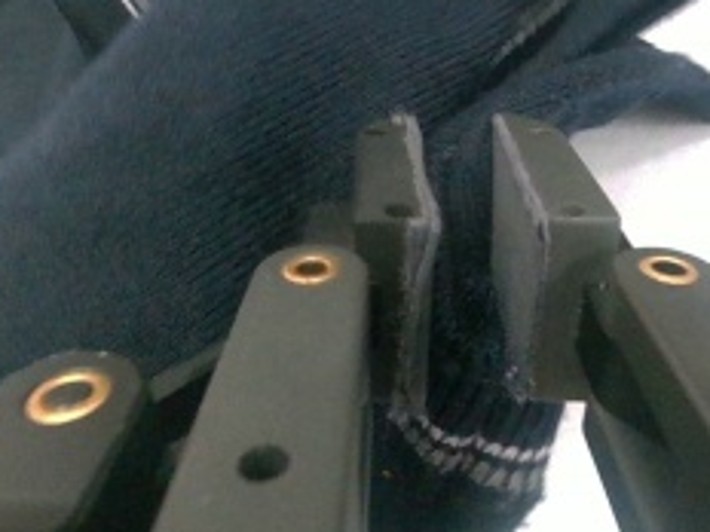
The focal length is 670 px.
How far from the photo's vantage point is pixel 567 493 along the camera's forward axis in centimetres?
18.4

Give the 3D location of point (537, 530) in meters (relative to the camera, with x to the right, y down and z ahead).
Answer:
(0.050, 0.072, 0.181)

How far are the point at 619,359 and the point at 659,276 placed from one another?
0.011m

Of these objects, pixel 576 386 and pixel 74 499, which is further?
pixel 576 386

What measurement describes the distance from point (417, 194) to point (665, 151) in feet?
0.596

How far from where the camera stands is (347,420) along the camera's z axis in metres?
0.060

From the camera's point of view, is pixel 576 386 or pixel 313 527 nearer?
pixel 313 527

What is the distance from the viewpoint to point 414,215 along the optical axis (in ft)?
0.298

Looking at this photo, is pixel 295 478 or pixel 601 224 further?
pixel 601 224

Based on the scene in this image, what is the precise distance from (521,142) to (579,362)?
1.53 inches

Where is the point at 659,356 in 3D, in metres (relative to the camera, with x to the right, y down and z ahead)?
(0.031, 0.009, 0.065)

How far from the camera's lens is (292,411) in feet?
0.200

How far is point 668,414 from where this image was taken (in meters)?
0.063

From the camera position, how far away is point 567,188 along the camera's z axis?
93 millimetres

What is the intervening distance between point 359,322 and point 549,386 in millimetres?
35

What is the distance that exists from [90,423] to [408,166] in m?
0.061

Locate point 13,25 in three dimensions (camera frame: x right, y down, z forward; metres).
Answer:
(-0.145, -0.103, 0.289)

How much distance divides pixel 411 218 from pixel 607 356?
31 millimetres

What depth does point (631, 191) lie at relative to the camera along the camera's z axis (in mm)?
232

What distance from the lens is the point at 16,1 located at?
0.294 m

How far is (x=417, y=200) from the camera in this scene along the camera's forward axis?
0.311 feet
